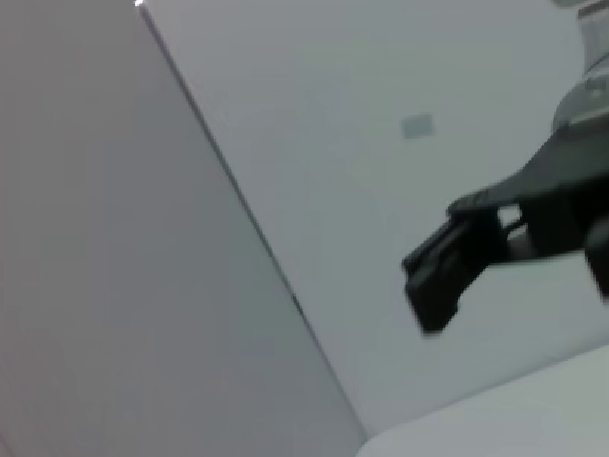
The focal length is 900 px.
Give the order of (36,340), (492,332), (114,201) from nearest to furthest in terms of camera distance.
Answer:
(36,340) → (114,201) → (492,332)

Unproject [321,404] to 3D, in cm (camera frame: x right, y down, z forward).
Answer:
(1.7, 17.2, 88.5)

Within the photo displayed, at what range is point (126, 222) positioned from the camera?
750 millimetres

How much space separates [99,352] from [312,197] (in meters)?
0.310

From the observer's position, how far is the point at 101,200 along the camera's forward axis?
2.406ft

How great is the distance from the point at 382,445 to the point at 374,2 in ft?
1.403

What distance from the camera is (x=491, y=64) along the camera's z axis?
0.815 m

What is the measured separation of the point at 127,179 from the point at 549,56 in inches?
15.22

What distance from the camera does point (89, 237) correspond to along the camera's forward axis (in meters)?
0.704

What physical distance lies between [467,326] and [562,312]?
91 mm

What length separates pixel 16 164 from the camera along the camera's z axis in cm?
66.8

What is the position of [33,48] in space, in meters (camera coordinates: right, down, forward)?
(-0.217, -0.145, 0.740)

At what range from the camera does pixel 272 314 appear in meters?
0.880

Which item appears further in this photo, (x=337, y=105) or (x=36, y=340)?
(x=337, y=105)

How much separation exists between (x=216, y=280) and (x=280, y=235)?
11.6 cm

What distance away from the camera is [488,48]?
0.814m

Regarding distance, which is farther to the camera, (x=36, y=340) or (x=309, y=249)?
(x=309, y=249)

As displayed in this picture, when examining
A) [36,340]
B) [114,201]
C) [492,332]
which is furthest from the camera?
[492,332]

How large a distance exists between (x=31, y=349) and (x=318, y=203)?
0.365 meters

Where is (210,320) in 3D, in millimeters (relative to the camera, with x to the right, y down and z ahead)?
(-81, 80, 790)

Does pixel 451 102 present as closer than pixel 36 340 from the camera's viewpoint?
No

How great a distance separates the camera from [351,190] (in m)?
0.885

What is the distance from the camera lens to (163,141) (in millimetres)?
849
